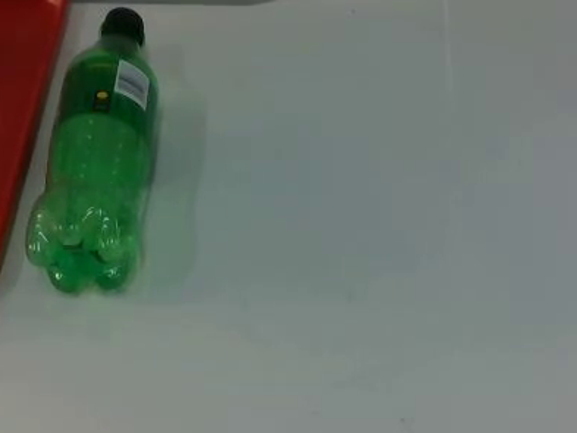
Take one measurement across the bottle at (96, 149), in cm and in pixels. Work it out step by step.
Physical size ≈ 6.0 cm
Opposite edges: (50, 144), (152, 157)
Apparent size = sqrt((152 - 50)^2 + (157 - 144)^2) = 103 px
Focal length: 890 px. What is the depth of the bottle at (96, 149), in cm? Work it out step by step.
Distance from the camera = focal length * physical size / apparent size = 890 * 6.0 / 103 = 51.8 cm
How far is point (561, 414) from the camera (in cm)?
45.0
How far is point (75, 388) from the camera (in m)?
0.47
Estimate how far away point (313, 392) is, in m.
0.46
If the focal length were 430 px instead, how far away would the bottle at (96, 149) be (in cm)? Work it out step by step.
Distance from the camera = focal length * physical size / apparent size = 430 * 6.0 / 103 = 25.0 cm
